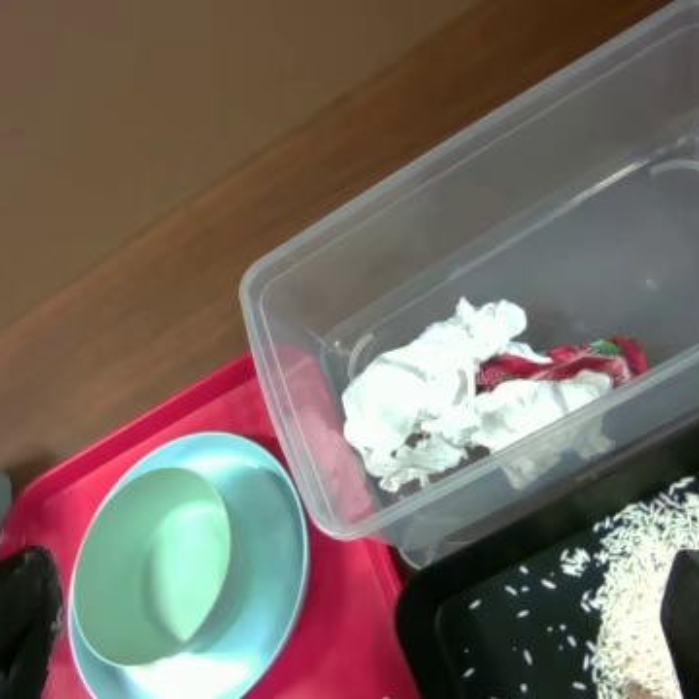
Question: How do I reposition the tool tip sideways and up or down so it's aimed at the plate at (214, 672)?
A: left 89 mm and up 262 mm
B: left 89 mm and down 262 mm
C: right 89 mm and down 262 mm
D: right 89 mm and up 262 mm
Answer: B

Question: Given the gripper's current pointing direction, how far ahead of the fingertips is the plate?
A: 356 mm
B: 671 mm
C: 1264 mm
D: 189 mm
Answer: D

